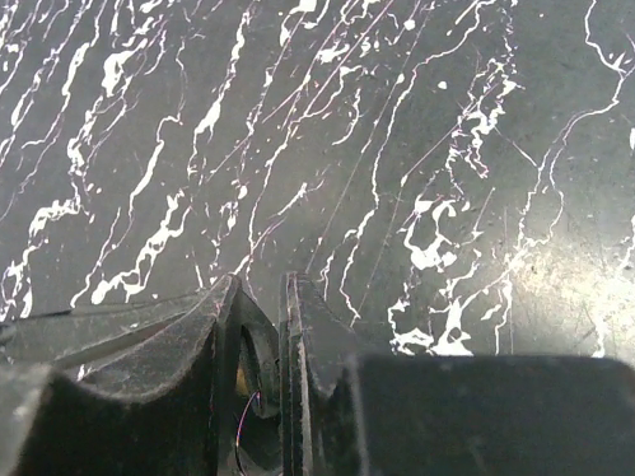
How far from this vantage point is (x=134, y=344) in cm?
16.2

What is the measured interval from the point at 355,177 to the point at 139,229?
177mm

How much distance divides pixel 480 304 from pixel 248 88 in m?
0.21

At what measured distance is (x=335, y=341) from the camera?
0.297 feet

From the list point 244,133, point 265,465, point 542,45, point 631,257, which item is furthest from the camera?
point 244,133

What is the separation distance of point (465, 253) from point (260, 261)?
0.13m

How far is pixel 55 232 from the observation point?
41.9 centimetres

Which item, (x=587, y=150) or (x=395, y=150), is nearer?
(x=587, y=150)

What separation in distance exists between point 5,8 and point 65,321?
51.8 centimetres

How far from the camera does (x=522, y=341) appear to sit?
10.23 inches

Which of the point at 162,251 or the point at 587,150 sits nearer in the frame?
the point at 587,150

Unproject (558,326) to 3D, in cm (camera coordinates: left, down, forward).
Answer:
(-11.9, 4.4, 25.4)

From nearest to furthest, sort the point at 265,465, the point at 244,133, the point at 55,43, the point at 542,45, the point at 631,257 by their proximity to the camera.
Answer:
the point at 265,465 → the point at 631,257 → the point at 542,45 → the point at 244,133 → the point at 55,43

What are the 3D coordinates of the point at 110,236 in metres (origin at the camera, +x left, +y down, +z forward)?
(0.166, -0.002, 0.391)

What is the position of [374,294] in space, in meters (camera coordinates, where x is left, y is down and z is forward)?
(-0.033, 0.033, 0.295)

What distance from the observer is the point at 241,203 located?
0.34 m

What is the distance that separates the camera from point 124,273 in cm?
37.8

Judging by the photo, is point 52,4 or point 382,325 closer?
point 382,325

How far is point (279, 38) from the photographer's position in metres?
0.35

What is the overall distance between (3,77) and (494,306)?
1.689 feet

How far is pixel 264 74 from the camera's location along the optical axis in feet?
1.16

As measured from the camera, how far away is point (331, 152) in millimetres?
322

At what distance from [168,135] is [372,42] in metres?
0.17
